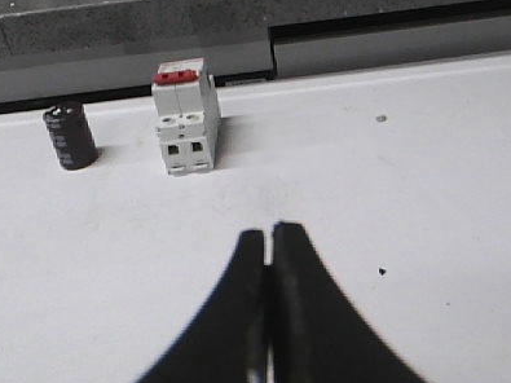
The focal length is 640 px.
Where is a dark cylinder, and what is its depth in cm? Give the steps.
Location: (65, 122)
Opposite edges: (60, 103), (81, 167)
Span in the image = sqrt((81 - 60)^2 + (167 - 103)^2) = 67 px
Real span ≈ 5.3 cm
Distance = focal length * real span / span in the image = 640 * 5.3 / 67 = 50.6 cm
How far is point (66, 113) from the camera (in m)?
0.486
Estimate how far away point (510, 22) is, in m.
0.566
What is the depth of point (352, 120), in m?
0.507
